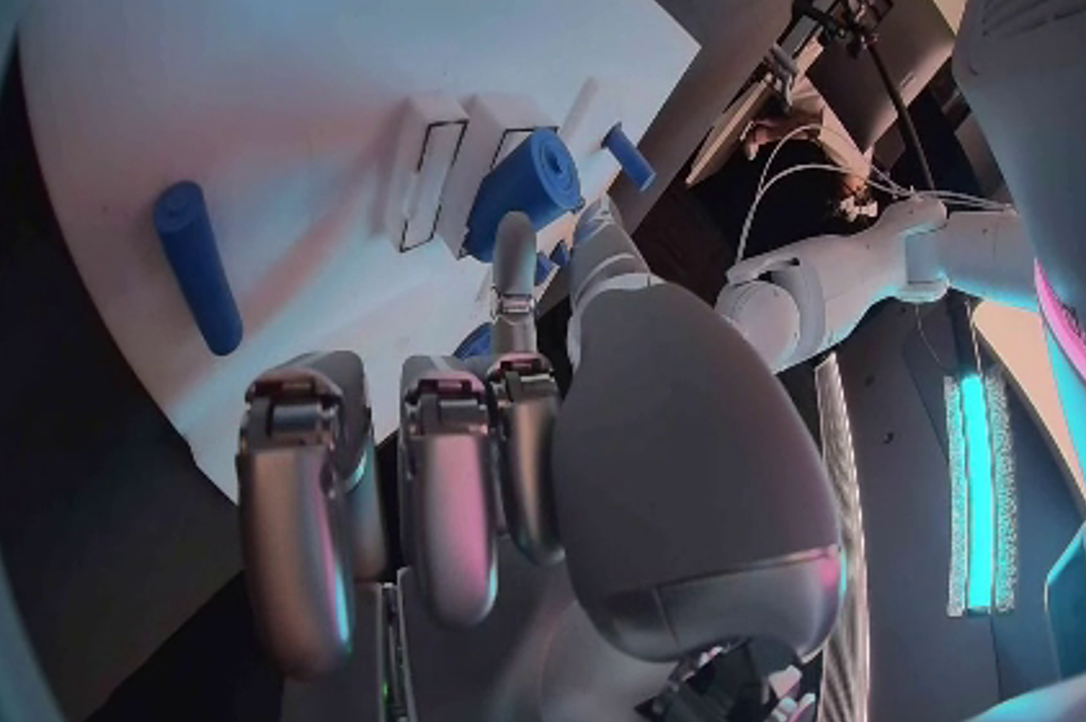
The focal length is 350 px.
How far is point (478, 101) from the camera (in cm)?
12.2
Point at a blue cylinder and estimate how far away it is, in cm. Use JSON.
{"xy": [537, 179], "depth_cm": 13.3}
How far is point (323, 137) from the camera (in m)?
0.08
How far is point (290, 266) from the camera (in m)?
0.10
